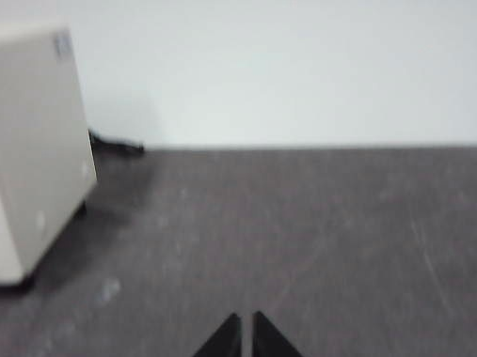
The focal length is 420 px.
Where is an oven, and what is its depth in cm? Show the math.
Position in the image: (2, 160)
Edge pixels: (14, 33), (18, 284)
Apparent span = sqrt((18 - 14)**2 + (284 - 33)**2) = 251 px
Actual span ~ 18.7 cm
Depth = focal length * actual span / apparent span = 420 * 18.7 / 251 = 31.3 cm
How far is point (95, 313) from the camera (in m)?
0.338
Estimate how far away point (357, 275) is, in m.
0.388
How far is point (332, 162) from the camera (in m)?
0.656
